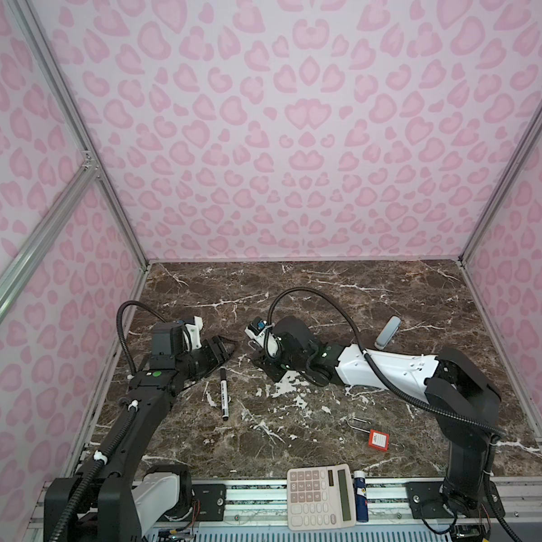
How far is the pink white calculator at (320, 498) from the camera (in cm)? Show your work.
Edges: (286, 500), (353, 495)
True size ≈ 14.7 cm
Size in pixels = √((353 − 286)² + (500 − 495)²) = 67 px
Focal length ≈ 340 px
Depth = focal length × true size / size in pixels = 340 × 14.7 / 67 = 74.6 cm
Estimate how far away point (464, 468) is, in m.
0.586
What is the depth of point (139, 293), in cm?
117.5
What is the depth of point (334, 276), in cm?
118.1
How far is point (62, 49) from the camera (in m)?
0.768
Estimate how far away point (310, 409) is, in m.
0.886
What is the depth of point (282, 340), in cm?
67.9
